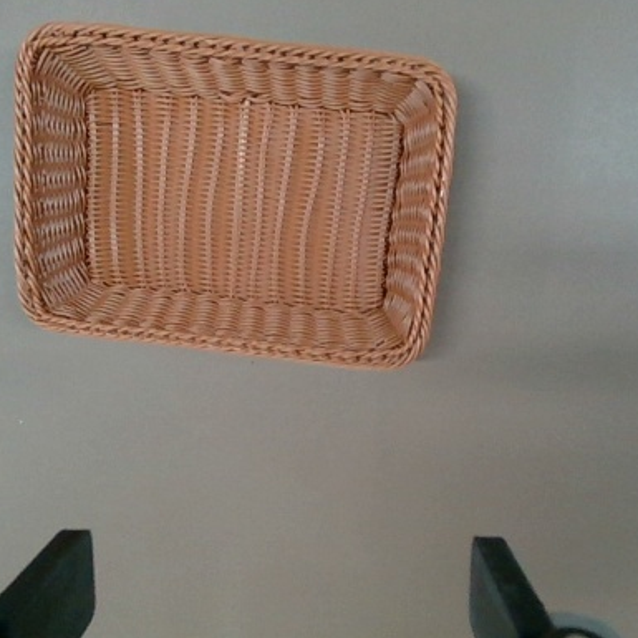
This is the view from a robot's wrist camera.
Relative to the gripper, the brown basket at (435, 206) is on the right.
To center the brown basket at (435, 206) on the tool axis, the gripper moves 97 millimeters to the right and 128 millimeters up.
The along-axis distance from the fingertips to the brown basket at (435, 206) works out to 353 millimeters.
